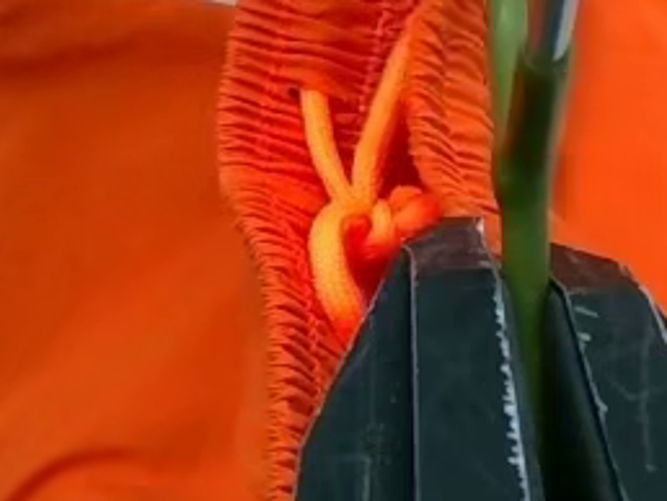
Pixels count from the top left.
What is the depth value of the drawstring knot @ [355, 225]?
[1] 130 mm [2] 530 mm [3] 208 mm [4] 332 mm
=> 1
Compared to the spot at [528, 466], how much farther from the lens is the spot at [65, 262]?
[1] 438 mm [2] 204 mm [3] 95 mm [4] 940 mm
=> 2
between the spot at [316, 215] and the spot at [138, 50] which is further from camera
[1] the spot at [316, 215] [2] the spot at [138, 50]
=> 2
The spot at [9, 86] or the spot at [554, 429], farther from camera?
[1] the spot at [554, 429] [2] the spot at [9, 86]
=> 2
Kindly provide the distance between the spot at [554, 429] and the drawstring knot @ [355, 225].
[1] 63 mm [2] 38 mm [3] 106 mm
=> 1
